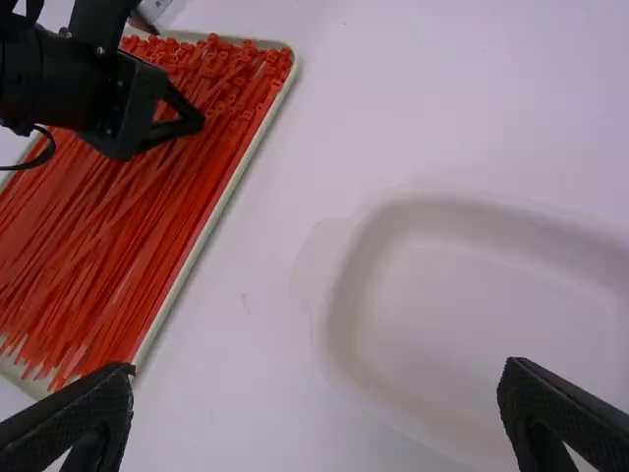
To blur out the part of the white dish at 472,305 for privacy, which half of the image should I blur, right or left? Format: JSON Answer: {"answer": "right"}
Does the part of the white dish at 472,305 lie within pixel columns 0 to width / 2? Format: JSON Answer: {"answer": "no"}
